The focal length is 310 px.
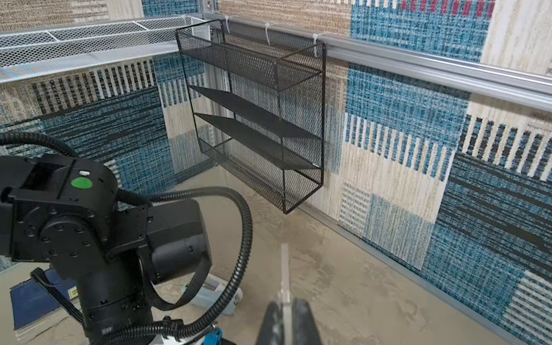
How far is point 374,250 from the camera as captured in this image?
665 millimetres

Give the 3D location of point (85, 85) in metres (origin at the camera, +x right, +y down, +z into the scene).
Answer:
(-0.412, -0.179, 0.679)

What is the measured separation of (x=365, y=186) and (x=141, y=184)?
0.590 meters

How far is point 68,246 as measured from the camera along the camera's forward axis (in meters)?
0.252

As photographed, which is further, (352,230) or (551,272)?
(352,230)

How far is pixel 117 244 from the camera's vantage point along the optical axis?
279 mm

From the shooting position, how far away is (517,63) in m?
0.379

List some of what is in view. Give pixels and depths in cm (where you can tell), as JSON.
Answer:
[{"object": "blue book", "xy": [35, 303], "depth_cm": 57.2}, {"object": "key", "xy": [284, 272]}]

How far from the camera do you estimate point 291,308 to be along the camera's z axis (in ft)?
0.320

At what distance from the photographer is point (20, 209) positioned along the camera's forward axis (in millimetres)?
234

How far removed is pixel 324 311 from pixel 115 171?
591 mm

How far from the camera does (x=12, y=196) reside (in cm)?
23.2

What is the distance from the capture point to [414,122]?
520 mm

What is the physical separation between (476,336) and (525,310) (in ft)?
0.288

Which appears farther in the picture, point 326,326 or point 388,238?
point 388,238

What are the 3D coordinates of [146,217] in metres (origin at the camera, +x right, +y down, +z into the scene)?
(-0.121, 0.038, 0.301)

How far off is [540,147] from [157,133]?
80.4cm

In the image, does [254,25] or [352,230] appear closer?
[254,25]
